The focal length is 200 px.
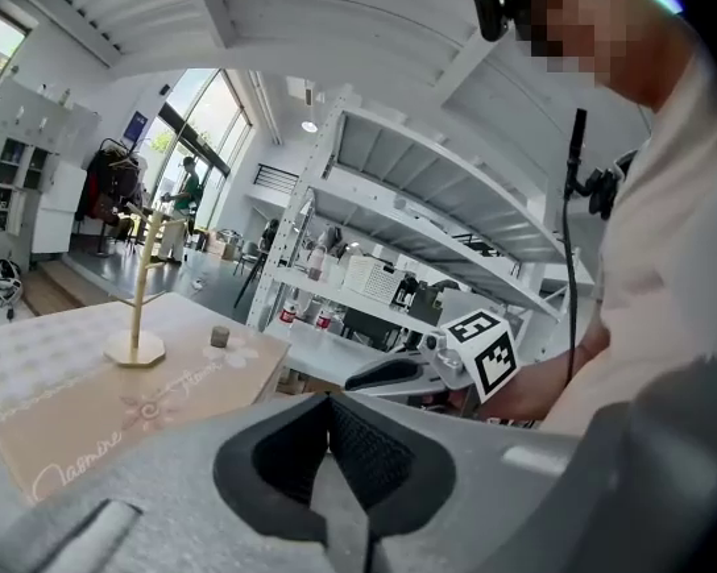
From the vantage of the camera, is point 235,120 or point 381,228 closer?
point 381,228

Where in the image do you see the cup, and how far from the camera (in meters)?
[219, 337], 0.500 meters

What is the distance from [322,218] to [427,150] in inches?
29.30

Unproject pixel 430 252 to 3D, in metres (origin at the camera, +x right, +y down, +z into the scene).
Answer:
(0.444, -0.212, 1.211)

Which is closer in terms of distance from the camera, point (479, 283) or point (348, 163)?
point (348, 163)

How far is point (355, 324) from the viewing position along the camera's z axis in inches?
64.43

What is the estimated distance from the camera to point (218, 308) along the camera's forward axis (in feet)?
6.040

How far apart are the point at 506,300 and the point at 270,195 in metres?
6.439

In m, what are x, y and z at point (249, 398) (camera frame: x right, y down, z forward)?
(-0.241, 0.255, 0.370)

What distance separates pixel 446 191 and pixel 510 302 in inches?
42.93

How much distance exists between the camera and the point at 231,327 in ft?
2.133

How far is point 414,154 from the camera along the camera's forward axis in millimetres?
957

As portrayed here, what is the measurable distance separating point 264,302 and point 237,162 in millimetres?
6197

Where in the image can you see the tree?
[137, 306]

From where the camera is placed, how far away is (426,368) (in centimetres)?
22.7

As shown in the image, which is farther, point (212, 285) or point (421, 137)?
point (212, 285)

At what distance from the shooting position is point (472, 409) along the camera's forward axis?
0.627ft

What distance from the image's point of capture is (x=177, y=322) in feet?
1.625

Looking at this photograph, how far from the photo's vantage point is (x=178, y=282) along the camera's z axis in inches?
76.34
